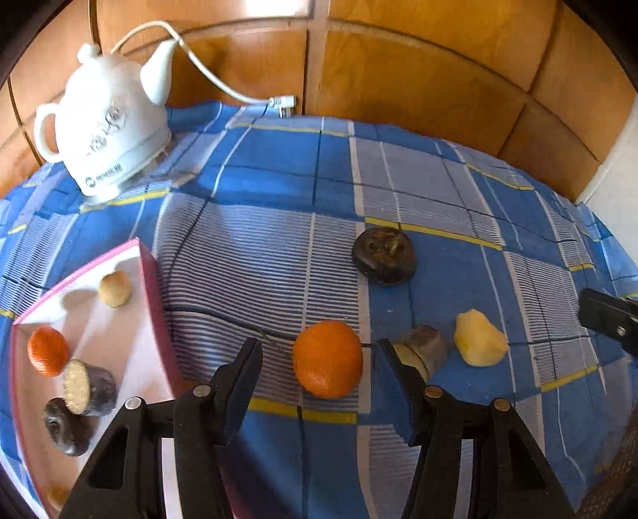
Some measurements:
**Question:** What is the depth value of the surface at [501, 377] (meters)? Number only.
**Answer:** 0.143

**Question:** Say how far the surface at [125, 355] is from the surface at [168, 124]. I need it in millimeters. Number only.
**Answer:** 368

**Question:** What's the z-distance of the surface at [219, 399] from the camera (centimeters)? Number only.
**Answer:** 7.0

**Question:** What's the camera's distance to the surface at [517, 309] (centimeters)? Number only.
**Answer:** 17.7

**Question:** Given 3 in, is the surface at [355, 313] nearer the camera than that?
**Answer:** Nope.

